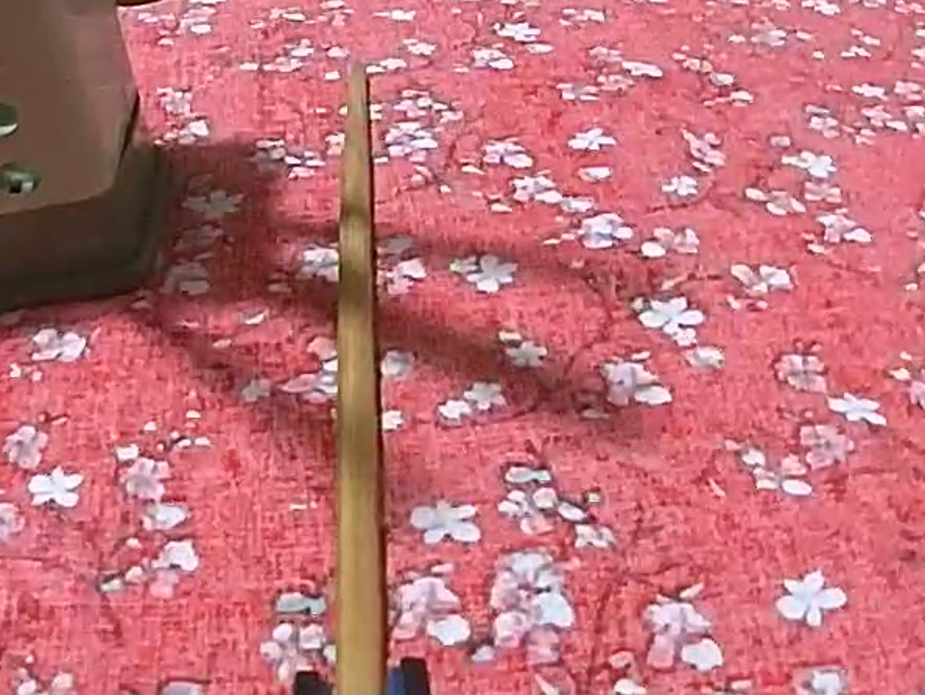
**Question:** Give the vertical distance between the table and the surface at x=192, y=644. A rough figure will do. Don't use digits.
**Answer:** zero centimetres

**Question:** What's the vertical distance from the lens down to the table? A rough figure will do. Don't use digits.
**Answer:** twelve centimetres

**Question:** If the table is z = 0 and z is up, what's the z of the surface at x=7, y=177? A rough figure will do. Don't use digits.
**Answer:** three centimetres

